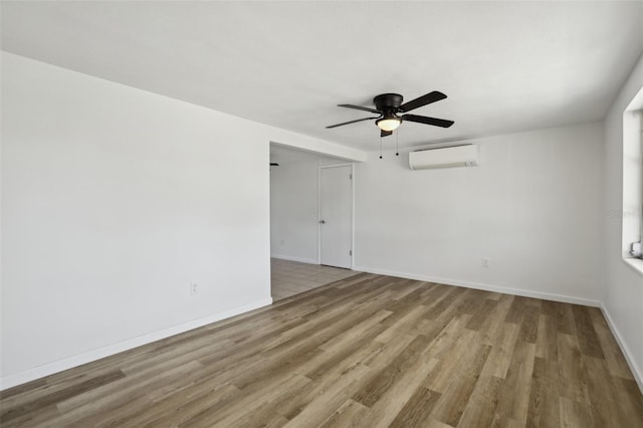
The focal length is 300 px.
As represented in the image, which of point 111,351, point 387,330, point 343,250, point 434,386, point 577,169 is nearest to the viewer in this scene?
point 434,386

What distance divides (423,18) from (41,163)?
9.12 ft

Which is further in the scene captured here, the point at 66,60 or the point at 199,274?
the point at 199,274

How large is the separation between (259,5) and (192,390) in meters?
2.43

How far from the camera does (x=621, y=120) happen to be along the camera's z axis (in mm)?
2635

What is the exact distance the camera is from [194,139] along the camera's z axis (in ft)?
10.0

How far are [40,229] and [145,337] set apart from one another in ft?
4.04

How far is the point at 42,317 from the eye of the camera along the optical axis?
2.19m

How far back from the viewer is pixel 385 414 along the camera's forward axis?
1799 millimetres

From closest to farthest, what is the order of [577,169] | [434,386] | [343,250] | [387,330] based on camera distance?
1. [434,386]
2. [387,330]
3. [577,169]
4. [343,250]

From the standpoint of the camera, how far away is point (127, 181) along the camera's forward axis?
8.53ft

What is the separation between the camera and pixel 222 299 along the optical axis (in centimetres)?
334

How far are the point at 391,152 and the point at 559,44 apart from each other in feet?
11.4

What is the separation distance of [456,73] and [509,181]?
103 inches

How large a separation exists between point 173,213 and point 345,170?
12.2 ft

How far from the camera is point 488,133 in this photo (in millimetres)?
4180

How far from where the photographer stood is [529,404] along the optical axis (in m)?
1.90

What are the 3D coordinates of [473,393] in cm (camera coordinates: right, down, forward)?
(103, 122, 201)

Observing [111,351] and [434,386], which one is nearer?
[434,386]

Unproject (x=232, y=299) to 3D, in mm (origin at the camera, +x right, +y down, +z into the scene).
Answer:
(-1035, 999, 3439)

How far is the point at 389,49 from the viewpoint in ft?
6.41

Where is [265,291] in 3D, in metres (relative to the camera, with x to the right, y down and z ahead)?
(-0.72, 1.01, 3.82)

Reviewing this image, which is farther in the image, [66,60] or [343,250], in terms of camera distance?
[343,250]
